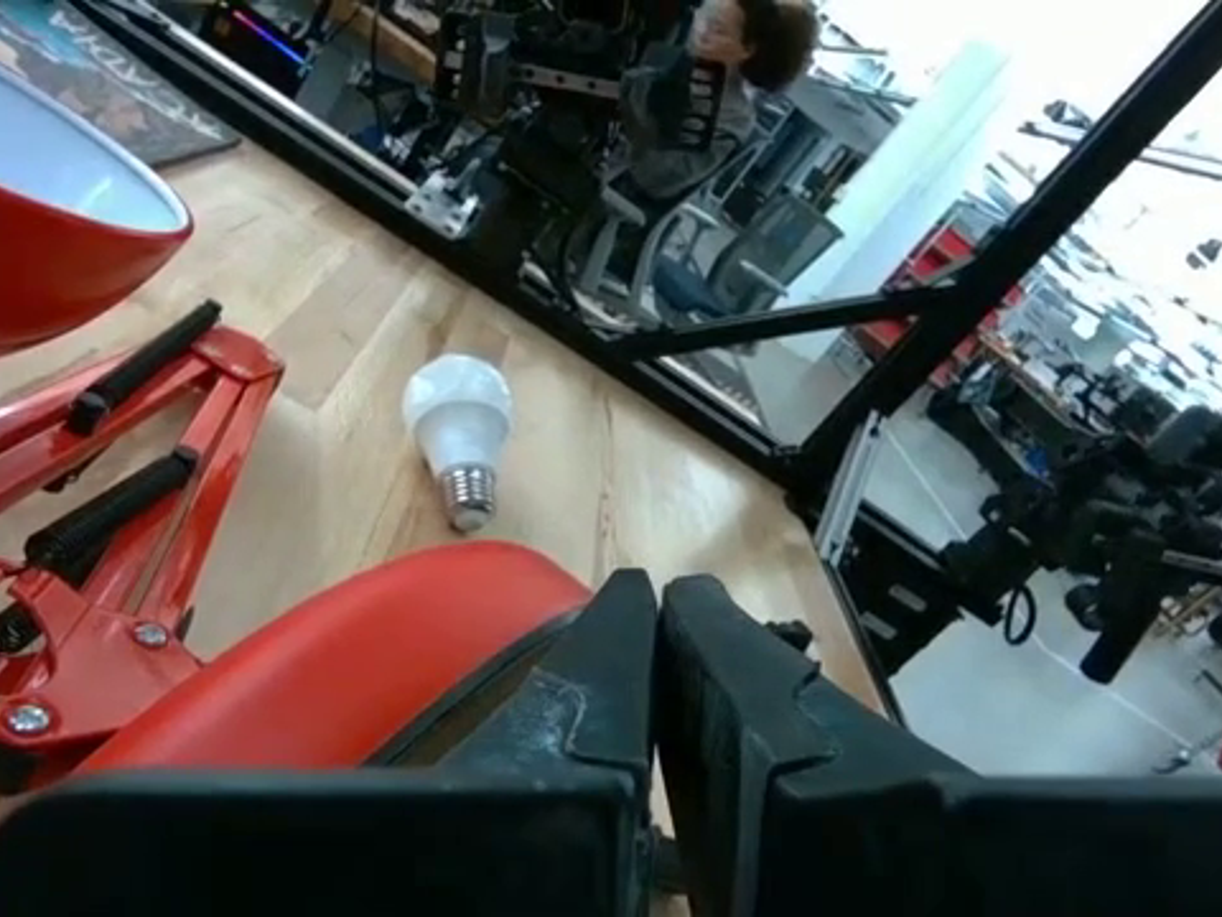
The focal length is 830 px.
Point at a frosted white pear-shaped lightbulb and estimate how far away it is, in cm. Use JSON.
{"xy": [456, 396], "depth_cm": 42.4}
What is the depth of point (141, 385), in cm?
29.7
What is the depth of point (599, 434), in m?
0.617
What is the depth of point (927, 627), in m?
0.873
